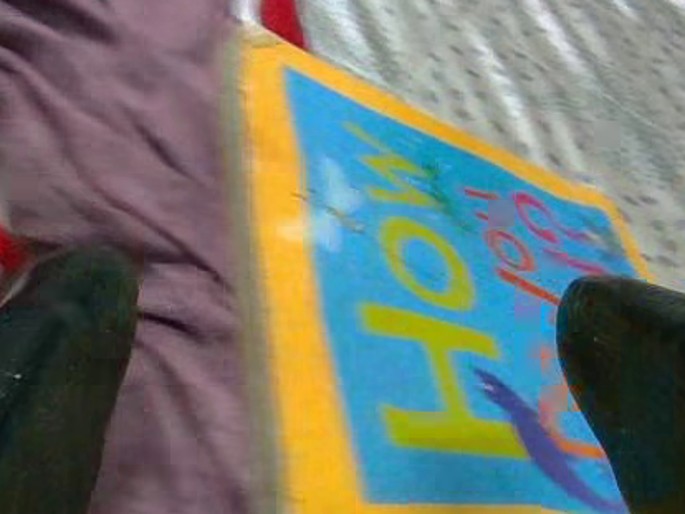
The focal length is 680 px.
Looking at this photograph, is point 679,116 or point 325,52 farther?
point 679,116

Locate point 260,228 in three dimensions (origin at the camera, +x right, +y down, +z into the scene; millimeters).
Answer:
(-18, -6, 148)

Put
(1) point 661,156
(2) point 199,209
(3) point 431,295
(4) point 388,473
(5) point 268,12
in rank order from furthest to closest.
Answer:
(1) point 661,156
(5) point 268,12
(3) point 431,295
(2) point 199,209
(4) point 388,473

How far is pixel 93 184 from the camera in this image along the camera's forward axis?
13.6 centimetres

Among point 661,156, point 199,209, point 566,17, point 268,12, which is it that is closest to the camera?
point 199,209

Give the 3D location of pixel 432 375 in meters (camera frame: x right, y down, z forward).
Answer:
(0.020, 0.027, 0.151)

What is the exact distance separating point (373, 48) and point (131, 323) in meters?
0.235

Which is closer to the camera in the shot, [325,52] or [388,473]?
[388,473]

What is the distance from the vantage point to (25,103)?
5.36 inches

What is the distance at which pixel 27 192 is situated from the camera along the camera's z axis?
0.431ft

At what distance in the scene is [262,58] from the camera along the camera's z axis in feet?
0.642

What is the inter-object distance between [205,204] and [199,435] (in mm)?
55

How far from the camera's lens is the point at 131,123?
0.149 m

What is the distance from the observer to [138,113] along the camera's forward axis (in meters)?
0.151

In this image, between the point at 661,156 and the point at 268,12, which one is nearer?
the point at 268,12

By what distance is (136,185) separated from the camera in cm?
14.2

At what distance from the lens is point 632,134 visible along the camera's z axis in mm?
344

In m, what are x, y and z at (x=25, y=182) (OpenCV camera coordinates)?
(-0.064, -0.015, 0.131)

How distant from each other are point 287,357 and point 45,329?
2.51 inches

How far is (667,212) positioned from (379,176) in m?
0.179

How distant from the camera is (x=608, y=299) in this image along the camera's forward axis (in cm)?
9.1

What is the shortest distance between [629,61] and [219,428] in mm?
360

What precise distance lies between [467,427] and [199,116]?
0.325ft
